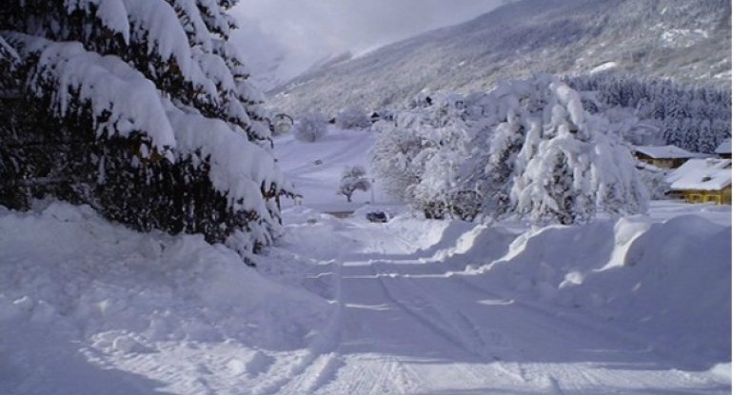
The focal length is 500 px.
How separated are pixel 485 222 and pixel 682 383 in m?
14.9

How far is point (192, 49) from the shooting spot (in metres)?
9.41

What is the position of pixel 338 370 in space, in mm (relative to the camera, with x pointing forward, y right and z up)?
(4977, -282, -1740)

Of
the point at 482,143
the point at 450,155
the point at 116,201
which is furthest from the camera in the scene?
the point at 450,155

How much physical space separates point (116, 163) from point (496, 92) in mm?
12330

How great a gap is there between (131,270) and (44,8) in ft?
13.0

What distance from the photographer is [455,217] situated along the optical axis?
27.0m

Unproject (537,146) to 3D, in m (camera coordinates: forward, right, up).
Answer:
(14.91, 5.14, 1.55)

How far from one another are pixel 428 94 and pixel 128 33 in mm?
28015

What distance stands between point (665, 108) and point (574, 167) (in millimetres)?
47289

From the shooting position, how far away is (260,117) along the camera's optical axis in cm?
1680

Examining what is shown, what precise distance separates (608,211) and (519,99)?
14.6ft

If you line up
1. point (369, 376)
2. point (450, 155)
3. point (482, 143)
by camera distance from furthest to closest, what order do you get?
1. point (450, 155)
2. point (482, 143)
3. point (369, 376)

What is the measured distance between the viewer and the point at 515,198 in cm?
1511

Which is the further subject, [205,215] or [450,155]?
[450,155]

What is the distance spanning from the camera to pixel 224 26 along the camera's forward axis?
36.2 ft

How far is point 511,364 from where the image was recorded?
16.2 feet

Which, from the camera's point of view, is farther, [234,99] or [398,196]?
[398,196]

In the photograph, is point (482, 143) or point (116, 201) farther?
point (482, 143)

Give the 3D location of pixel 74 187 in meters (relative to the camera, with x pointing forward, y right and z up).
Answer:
(8.24, -4.85, 0.16)

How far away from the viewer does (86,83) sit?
6324 mm

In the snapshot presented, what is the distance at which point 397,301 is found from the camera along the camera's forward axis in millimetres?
8617

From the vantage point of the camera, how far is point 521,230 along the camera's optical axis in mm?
14812
